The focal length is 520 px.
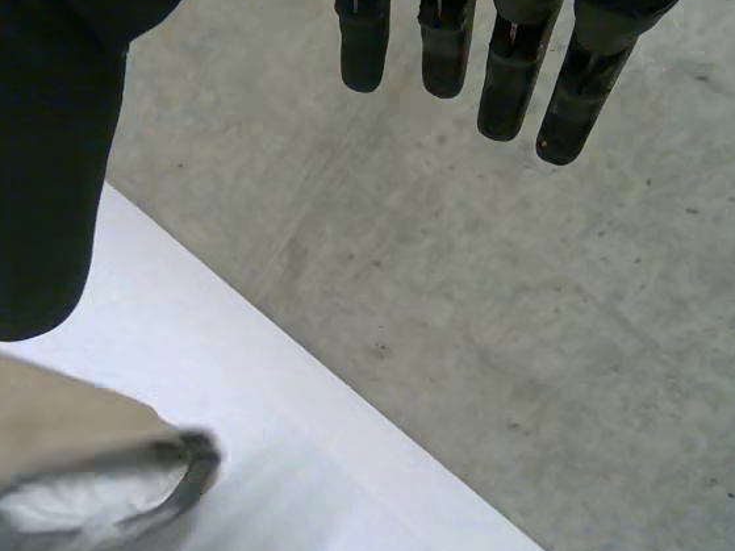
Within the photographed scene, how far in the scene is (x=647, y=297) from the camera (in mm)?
631

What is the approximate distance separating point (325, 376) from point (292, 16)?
1.675ft

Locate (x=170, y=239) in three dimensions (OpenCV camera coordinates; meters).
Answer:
(-0.309, -0.056, 0.798)

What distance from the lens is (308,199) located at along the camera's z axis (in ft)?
2.447

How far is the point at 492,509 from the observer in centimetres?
70.6

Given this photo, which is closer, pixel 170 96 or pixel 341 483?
pixel 341 483

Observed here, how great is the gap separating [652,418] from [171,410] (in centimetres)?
56.4

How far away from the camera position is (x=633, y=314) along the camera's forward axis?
63.8 centimetres

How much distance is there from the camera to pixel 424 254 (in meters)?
0.705

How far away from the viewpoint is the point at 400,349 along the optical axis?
0.730 meters

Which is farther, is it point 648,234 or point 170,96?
point 170,96

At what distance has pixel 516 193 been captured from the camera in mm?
662

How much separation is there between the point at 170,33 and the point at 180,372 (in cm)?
53.4

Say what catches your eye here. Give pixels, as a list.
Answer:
- waistband (99, 487)

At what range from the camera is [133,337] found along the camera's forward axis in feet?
1.918

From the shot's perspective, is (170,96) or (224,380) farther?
(170,96)

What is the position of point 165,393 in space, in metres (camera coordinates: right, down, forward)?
(-0.216, 0.126, 0.541)

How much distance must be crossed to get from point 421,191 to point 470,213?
7.1cm
